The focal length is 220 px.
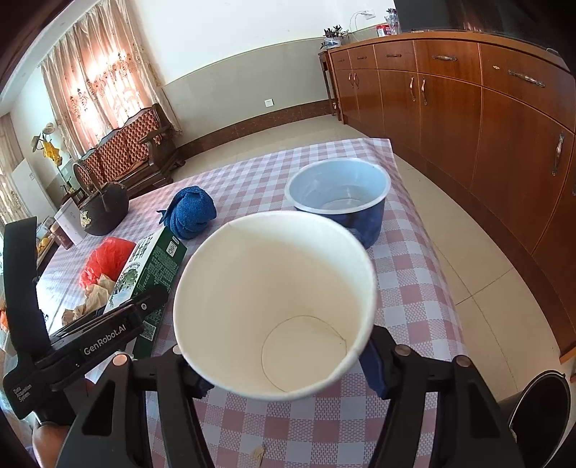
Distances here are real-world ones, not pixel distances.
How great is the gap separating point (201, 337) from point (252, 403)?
0.253 feet

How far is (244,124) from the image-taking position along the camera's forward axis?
220.0 cm

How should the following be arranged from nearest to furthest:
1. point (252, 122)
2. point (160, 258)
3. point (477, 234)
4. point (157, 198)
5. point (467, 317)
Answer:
point (160, 258), point (157, 198), point (467, 317), point (477, 234), point (252, 122)

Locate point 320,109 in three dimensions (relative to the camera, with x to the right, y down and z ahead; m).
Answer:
(0.355, -1.603, 2.180)

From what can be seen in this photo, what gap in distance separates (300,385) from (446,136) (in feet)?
3.43

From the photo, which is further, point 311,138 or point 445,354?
point 311,138

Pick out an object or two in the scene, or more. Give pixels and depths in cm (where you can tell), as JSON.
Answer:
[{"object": "dark bin", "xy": [540, 407]}, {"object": "red paper cup", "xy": [274, 299], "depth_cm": 11.4}, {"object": "blue bowl", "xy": [338, 191], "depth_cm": 20.9}]

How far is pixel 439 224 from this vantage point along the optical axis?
2.429ft

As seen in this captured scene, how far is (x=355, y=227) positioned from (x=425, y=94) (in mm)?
1027

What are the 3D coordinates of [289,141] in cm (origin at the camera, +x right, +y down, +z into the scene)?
(-0.2, -93.2, 178.5)

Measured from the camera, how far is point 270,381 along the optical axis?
9.9 centimetres

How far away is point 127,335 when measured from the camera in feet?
0.36

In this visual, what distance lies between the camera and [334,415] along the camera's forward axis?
0.10m

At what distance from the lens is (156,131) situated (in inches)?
65.87

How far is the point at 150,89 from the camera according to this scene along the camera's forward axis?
1.59 metres

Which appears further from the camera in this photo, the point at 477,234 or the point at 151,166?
the point at 151,166

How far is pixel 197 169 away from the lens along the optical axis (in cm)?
192.9

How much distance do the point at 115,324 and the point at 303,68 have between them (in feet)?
8.63
